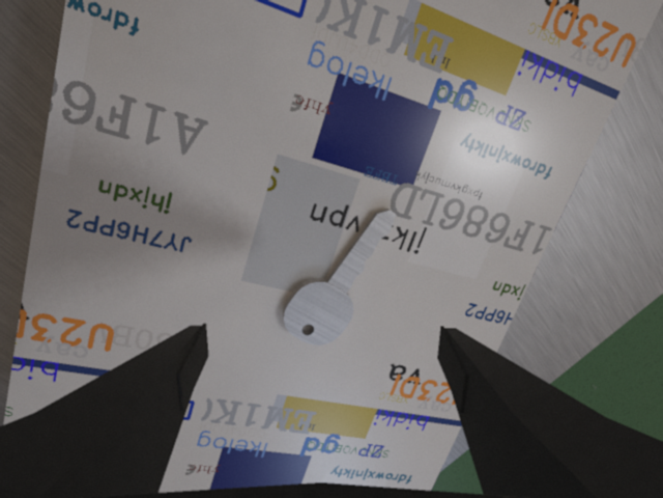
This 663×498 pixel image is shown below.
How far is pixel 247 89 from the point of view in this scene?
120 millimetres

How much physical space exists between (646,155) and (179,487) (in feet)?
0.72

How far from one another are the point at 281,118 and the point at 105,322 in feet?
0.26

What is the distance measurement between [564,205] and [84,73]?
0.15m

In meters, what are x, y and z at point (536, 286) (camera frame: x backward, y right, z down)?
(-0.196, 0.088, 0.016)

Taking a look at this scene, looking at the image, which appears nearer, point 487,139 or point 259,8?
point 259,8

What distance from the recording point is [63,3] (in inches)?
5.05

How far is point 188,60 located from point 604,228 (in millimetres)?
175

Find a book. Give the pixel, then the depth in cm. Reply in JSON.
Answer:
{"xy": [277, 187], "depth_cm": 13.0}

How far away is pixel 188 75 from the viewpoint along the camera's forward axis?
116mm

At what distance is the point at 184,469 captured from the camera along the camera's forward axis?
0.16 metres

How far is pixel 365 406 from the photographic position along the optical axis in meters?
0.16

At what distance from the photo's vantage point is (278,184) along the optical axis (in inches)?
5.12

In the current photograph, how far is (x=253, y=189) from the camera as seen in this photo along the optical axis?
0.13 m

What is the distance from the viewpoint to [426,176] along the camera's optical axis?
0.14 m

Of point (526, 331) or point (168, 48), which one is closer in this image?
point (168, 48)

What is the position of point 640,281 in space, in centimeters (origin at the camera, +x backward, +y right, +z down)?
(-20.7, 14.1, 1.5)

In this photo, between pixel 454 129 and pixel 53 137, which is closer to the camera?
pixel 53 137
